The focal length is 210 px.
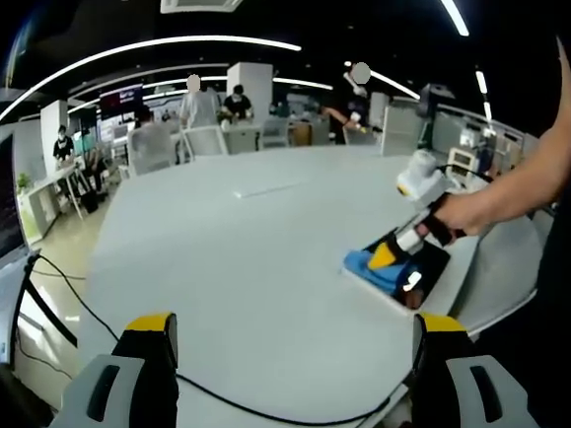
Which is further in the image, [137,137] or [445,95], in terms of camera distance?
[445,95]

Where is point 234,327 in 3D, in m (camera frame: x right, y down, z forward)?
(-0.070, 0.153, 0.247)

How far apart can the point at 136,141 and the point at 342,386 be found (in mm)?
2217

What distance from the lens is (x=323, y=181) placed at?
765 mm

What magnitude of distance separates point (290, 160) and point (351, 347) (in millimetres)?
942

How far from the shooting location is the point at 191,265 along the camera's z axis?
1.156 feet

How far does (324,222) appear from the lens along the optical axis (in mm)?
502

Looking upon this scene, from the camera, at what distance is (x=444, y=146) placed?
492.0cm

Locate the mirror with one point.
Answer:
(426, 268)

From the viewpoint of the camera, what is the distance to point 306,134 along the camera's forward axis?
448.4 cm

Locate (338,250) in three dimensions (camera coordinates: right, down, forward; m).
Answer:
(0.105, 0.073, 0.402)

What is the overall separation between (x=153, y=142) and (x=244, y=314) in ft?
6.834

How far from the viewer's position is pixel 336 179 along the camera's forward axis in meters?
0.794

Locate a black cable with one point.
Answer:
[254,411]

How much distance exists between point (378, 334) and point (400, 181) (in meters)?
0.232

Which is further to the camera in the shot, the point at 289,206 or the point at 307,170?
the point at 307,170

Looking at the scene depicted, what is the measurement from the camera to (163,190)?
2.283 feet

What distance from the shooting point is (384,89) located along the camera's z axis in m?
4.980
